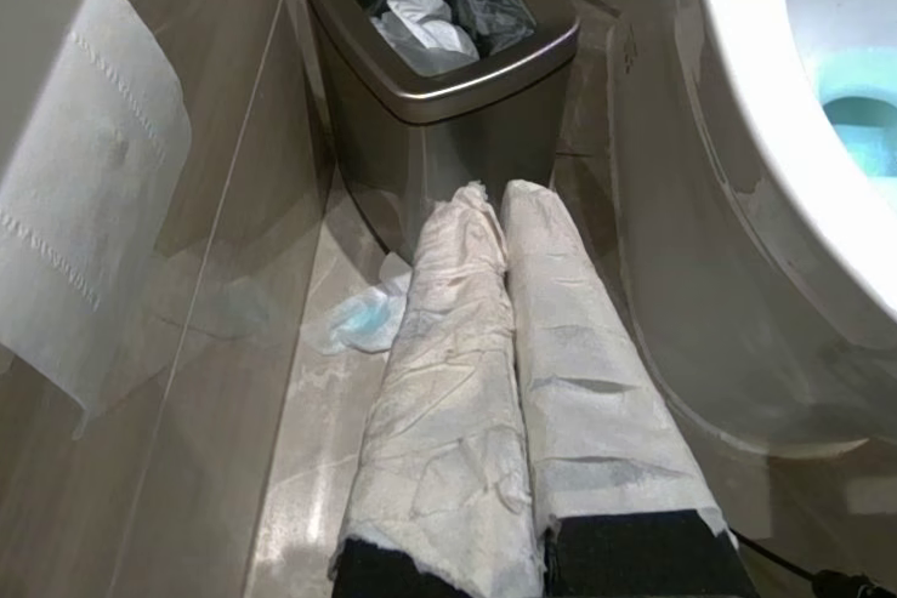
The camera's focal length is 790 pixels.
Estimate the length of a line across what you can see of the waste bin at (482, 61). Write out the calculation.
True size ≈ 22.6 cm
Endpoints: (325, 92), (575, 44)
Apparent size = √((575 - 325)² + (92 - 44)²) = 255 px
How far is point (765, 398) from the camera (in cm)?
57.1
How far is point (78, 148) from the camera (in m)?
0.21
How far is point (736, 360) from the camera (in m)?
0.56
